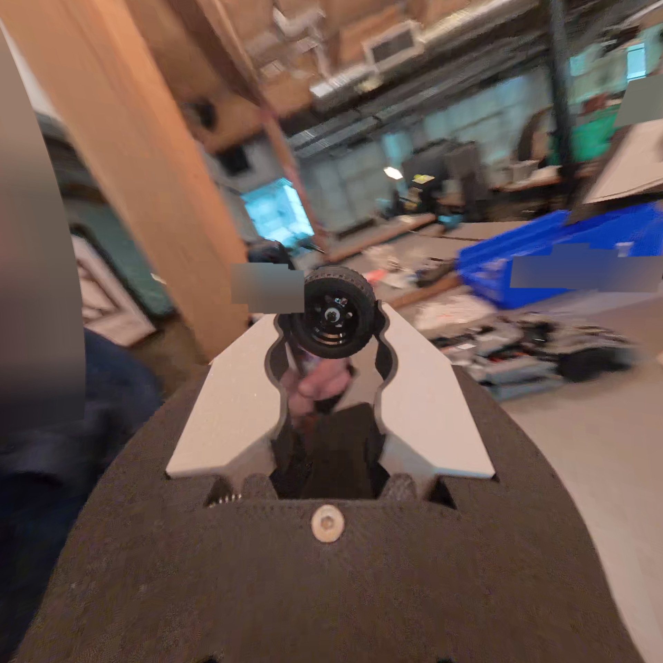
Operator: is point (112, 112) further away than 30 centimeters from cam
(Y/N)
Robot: Y.
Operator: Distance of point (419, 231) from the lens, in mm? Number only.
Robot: 1841
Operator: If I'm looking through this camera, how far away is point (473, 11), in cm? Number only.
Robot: 358
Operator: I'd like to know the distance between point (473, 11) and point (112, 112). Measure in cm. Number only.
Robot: 528
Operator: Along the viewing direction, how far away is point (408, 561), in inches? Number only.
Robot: 2
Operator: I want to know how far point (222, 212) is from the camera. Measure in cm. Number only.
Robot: 71
